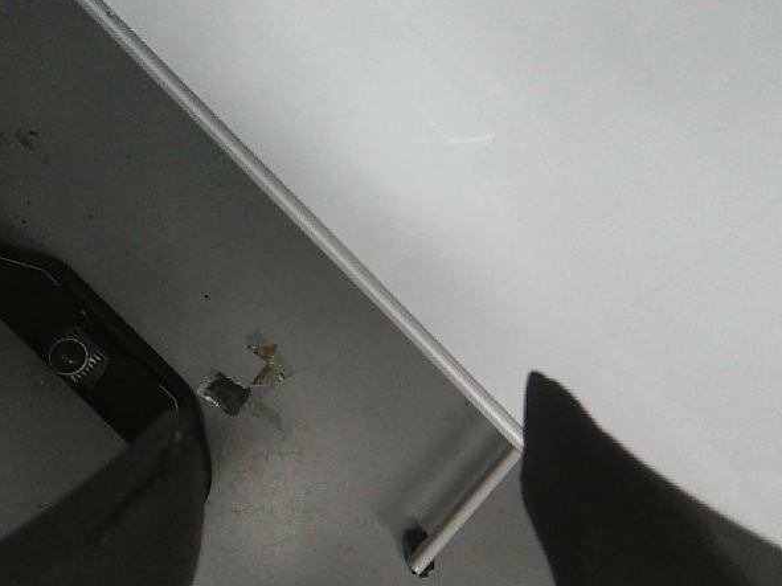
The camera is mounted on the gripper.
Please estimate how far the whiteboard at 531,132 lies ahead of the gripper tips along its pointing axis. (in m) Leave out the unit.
0.234
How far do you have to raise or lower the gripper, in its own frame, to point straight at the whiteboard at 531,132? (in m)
0.023 up
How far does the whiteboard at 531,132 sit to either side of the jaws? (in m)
0.084 right
